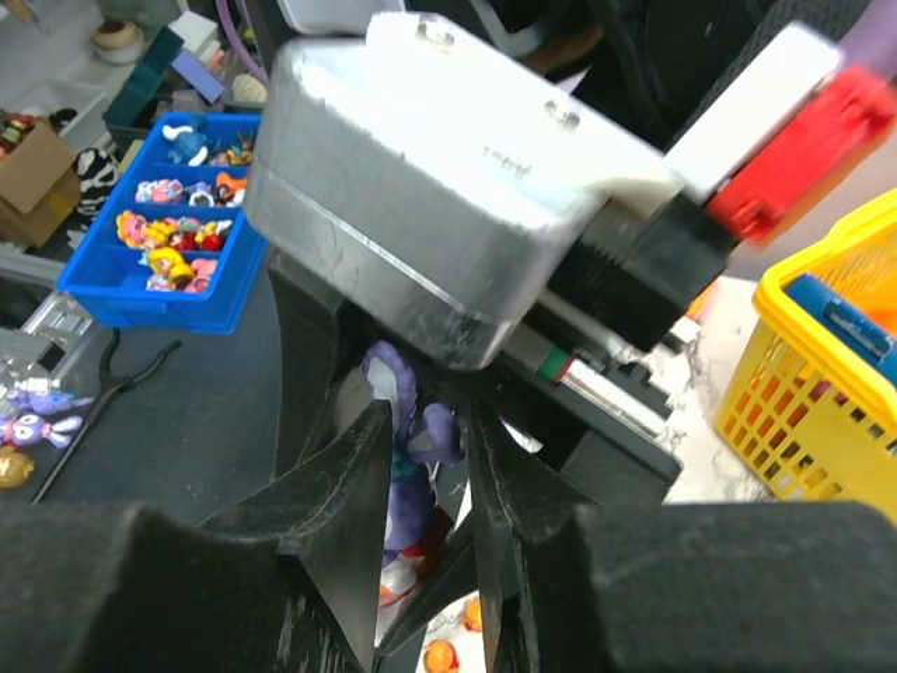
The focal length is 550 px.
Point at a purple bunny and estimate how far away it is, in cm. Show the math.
Pixel: (45, 403)
Edge pixels: (10, 401), (88, 404)
Size in the image = √((88 − 10)² + (404 − 401)²) = 78 px
Real size ≈ 9.0 cm
Depth = focal length × real size ÷ size in the image = 550 × 9.0 ÷ 78 = 63.5 cm
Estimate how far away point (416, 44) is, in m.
0.070
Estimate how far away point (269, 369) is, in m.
0.681
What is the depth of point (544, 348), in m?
0.117
